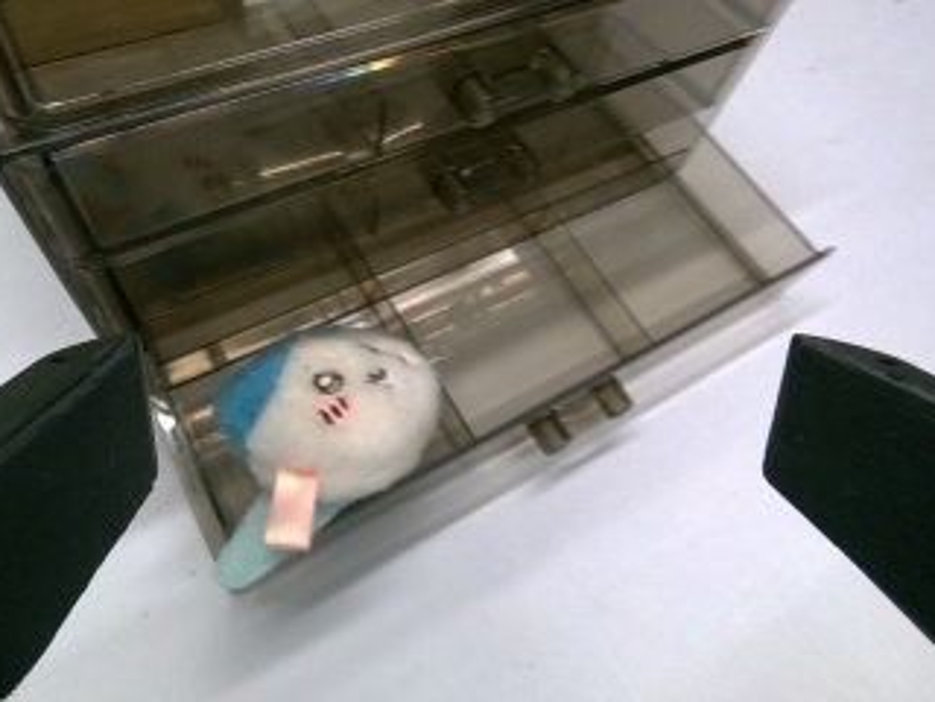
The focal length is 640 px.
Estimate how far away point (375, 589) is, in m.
0.181
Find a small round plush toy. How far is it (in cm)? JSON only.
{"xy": [328, 405], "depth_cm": 16.0}
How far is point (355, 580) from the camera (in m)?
0.181
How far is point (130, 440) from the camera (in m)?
0.084
